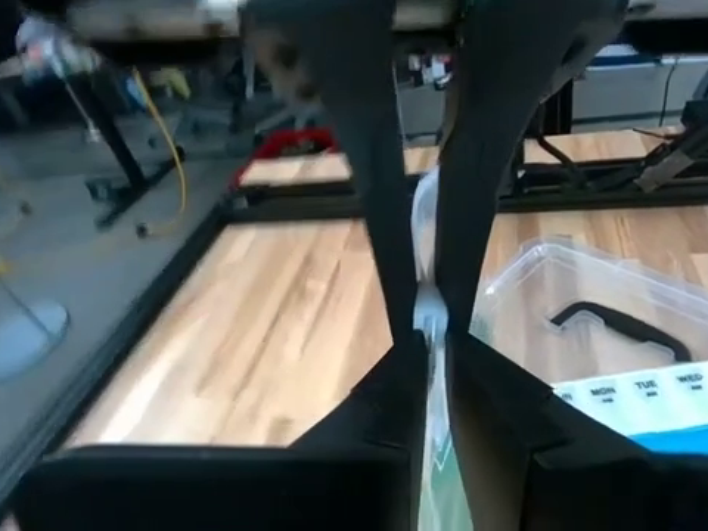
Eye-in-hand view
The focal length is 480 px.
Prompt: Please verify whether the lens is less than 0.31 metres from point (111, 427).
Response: no

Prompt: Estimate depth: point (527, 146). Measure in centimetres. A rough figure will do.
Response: 59

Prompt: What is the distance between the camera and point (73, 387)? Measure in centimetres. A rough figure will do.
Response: 46

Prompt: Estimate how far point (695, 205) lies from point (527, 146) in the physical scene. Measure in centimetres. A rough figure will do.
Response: 20

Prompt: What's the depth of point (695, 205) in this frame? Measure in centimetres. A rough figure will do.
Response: 47

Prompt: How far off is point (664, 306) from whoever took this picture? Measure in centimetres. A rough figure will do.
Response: 39

